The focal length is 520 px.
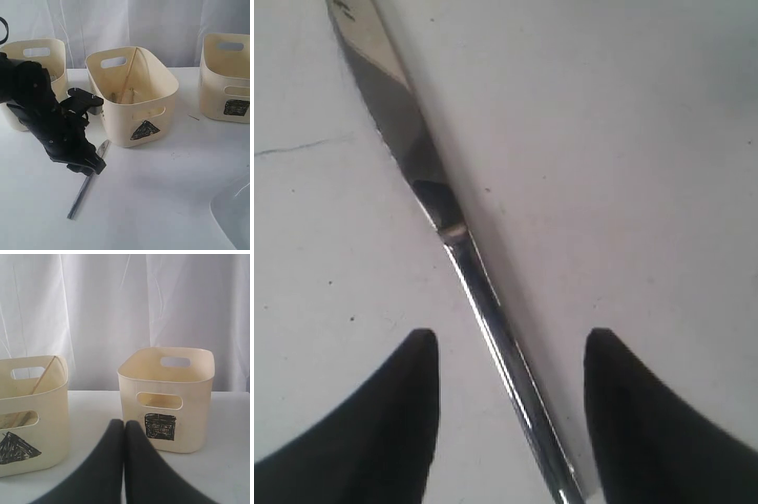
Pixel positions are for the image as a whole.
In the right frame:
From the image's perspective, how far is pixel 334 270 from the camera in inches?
6.99

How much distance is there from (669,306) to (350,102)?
0.13 meters

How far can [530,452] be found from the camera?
0.19 meters

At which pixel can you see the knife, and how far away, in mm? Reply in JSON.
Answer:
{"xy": [434, 200], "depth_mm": 179}

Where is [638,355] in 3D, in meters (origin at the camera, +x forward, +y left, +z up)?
(0.189, -0.048, -0.037)

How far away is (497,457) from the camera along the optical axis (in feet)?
0.61

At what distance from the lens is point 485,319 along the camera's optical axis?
18.3 centimetres

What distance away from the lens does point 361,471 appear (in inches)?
2.64

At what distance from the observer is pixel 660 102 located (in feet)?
0.60

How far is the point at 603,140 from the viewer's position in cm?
18.2

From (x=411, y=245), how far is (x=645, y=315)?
0.09 m

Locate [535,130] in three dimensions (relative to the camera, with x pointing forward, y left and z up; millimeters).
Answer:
(180, -10, 43)

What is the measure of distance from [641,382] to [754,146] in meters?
0.13

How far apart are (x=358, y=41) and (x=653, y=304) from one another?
5.43 inches

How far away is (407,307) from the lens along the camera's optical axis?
0.593ft
